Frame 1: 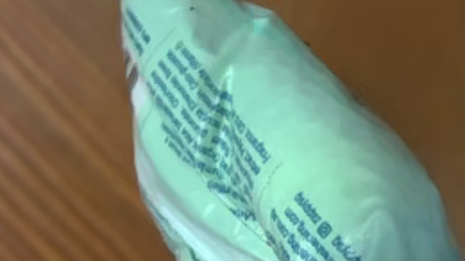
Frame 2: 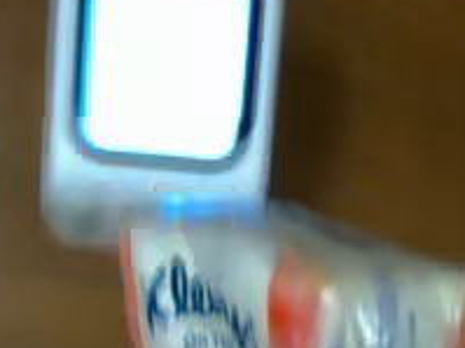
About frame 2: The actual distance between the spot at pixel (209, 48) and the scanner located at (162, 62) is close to 0.019 meters.
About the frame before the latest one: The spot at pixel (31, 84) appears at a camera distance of 0.233 meters.
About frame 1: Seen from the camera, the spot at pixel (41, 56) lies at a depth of 0.229 meters.
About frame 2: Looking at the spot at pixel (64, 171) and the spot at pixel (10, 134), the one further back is the spot at pixel (10, 134).
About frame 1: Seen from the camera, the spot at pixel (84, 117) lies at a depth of 0.231 meters.
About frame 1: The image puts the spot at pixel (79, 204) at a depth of 0.241 meters.
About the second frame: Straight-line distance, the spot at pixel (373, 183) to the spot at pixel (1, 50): 0.191 meters.
